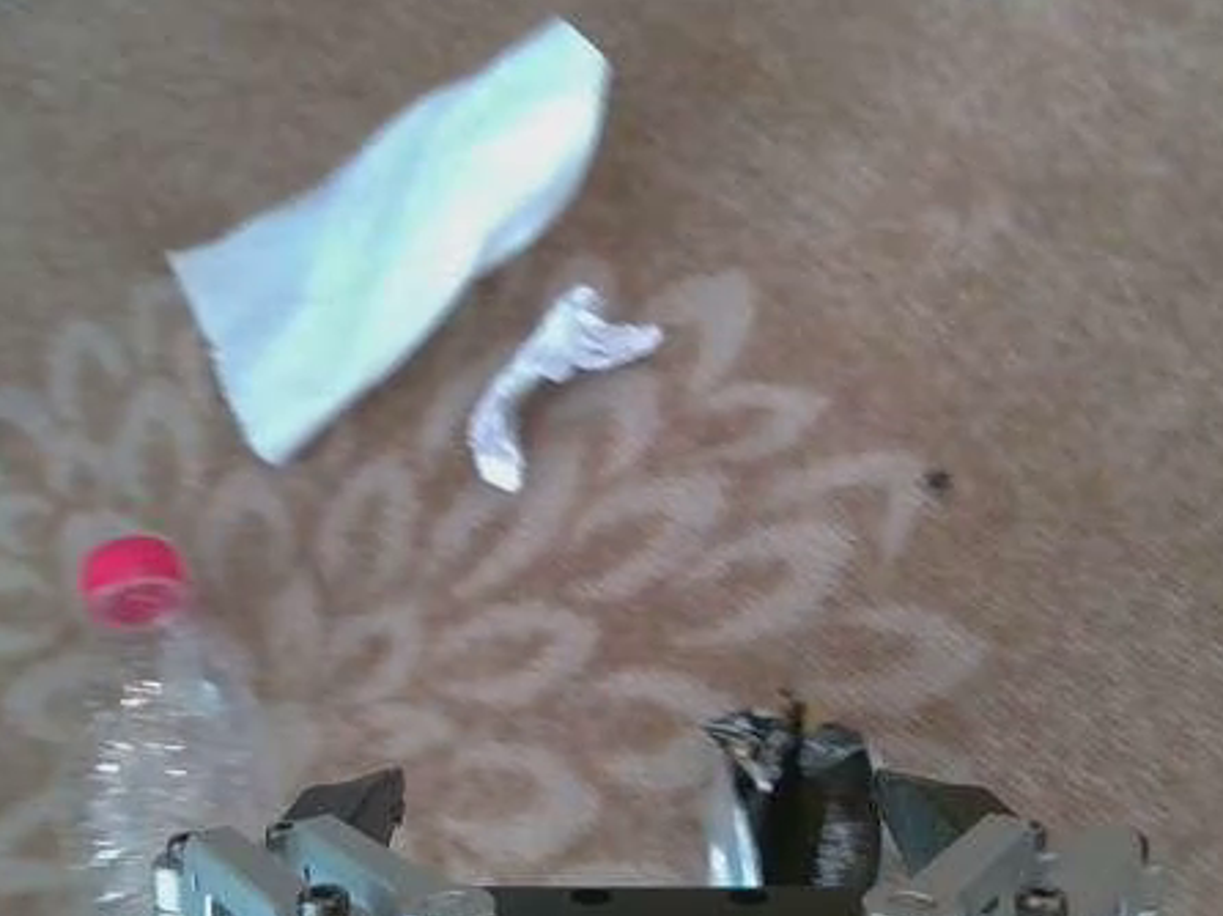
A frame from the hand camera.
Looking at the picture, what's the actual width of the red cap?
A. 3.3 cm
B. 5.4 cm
A.
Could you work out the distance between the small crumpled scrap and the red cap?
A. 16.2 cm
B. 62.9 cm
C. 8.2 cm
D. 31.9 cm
A.
